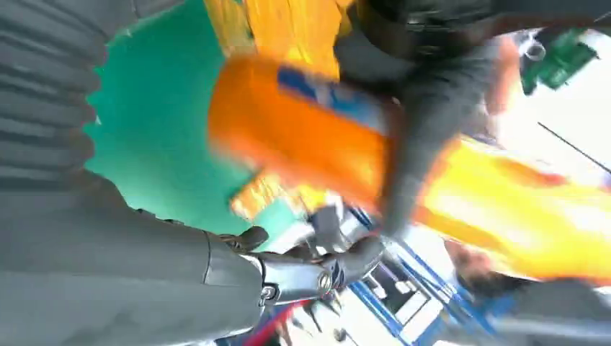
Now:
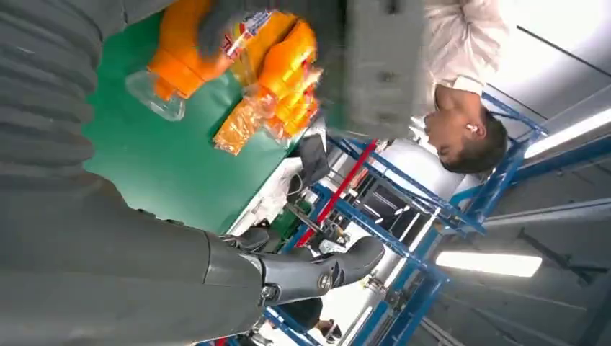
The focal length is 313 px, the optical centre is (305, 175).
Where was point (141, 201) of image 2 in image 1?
hidden
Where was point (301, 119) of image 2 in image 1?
[322, 195]
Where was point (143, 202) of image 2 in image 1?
hidden
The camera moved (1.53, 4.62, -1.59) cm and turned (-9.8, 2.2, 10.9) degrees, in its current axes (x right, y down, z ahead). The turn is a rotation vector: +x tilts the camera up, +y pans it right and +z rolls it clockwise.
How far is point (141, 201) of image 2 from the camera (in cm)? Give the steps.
In image 1: hidden, so can't triangulate
Depth ≈ 51.2 cm
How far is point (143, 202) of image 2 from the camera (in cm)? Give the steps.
In image 1: hidden, so can't triangulate
Depth ≈ 51.7 cm
